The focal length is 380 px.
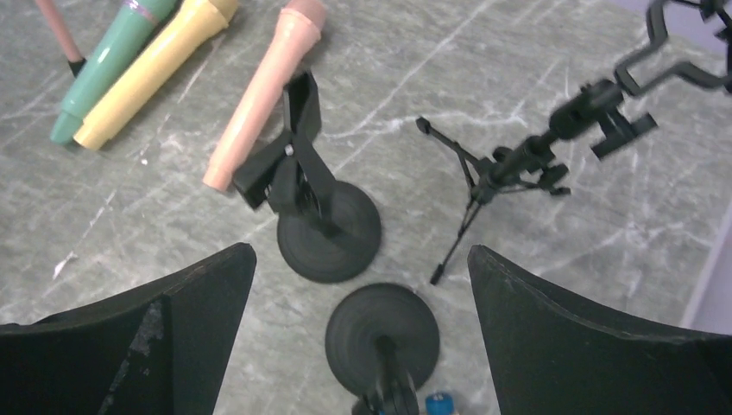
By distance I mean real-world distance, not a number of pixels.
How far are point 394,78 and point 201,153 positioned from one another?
0.774 ft

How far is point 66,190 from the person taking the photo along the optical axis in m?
0.409

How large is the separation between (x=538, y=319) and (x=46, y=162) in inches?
20.72

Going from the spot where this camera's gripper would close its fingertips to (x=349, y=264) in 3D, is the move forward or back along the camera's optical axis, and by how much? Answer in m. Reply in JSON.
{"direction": "forward", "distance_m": 0.233}

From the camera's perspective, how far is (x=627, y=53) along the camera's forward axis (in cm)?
44.4

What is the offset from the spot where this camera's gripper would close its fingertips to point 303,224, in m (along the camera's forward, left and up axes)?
(0.240, 0.066, -0.001)

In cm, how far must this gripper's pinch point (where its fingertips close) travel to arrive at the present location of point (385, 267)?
25.3

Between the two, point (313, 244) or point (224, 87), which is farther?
point (224, 87)

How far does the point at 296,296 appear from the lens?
391mm

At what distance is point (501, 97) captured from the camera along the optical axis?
43.3 centimetres

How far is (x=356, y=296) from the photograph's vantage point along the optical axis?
1.252 ft

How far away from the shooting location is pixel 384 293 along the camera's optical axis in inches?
15.01

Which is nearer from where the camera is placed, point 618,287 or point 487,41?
point 618,287

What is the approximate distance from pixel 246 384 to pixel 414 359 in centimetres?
17.1

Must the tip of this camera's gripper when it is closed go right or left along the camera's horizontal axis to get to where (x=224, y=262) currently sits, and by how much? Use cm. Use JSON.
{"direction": "left", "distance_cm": 4.2}

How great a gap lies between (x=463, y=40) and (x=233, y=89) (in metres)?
0.277

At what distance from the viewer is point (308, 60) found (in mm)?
439

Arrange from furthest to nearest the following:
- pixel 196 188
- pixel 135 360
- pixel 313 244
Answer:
1. pixel 196 188
2. pixel 313 244
3. pixel 135 360

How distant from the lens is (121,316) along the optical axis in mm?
75

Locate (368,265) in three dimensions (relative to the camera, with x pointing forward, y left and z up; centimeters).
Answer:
(38.9, 0.5, -6.2)

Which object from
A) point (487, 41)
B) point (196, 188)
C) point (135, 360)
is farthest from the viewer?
point (487, 41)

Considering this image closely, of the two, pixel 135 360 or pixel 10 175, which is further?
pixel 10 175

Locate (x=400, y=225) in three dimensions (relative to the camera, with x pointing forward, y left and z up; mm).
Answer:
(405, -29, -21)

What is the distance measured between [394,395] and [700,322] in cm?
38.6

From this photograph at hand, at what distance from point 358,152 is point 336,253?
116mm

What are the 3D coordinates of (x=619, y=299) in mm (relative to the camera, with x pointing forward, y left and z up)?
(394, -262, -99)

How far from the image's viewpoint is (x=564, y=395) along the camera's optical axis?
7.4 centimetres
